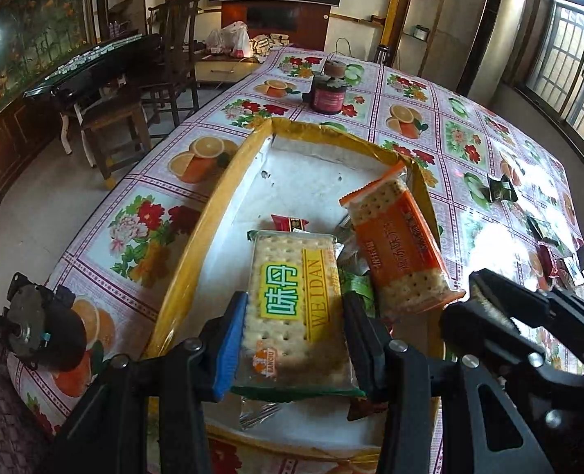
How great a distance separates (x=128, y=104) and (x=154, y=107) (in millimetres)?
763

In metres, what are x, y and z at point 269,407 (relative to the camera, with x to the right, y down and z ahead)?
(-0.013, 0.103, 0.126)

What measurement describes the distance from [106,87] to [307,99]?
79.72 inches

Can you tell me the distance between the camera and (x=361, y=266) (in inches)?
7.49

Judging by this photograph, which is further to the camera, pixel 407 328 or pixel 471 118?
pixel 471 118

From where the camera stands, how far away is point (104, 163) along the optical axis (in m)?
1.084

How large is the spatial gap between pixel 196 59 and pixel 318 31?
1.122m

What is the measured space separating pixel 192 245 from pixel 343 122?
31.1 centimetres

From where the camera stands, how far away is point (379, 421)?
13.5cm

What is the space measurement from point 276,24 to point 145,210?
8.032ft

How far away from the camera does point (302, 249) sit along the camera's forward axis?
0.139 metres

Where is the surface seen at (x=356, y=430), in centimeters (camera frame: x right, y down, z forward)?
(4.4, 13.3, 13.1)

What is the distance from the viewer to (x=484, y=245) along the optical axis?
24.2 cm

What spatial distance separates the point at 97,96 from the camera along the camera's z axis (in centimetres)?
133.3

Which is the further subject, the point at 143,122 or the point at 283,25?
the point at 283,25

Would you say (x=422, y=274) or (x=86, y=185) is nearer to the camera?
(x=422, y=274)

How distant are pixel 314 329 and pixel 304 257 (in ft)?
0.139

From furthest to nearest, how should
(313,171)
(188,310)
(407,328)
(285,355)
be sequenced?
(313,171) → (407,328) → (188,310) → (285,355)

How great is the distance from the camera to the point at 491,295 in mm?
104

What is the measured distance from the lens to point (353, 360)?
0.087 m

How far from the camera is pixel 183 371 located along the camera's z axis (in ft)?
0.205

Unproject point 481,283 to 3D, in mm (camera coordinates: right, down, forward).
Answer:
(105, 26, 109)

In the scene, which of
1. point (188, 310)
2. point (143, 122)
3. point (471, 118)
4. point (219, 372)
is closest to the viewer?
point (219, 372)
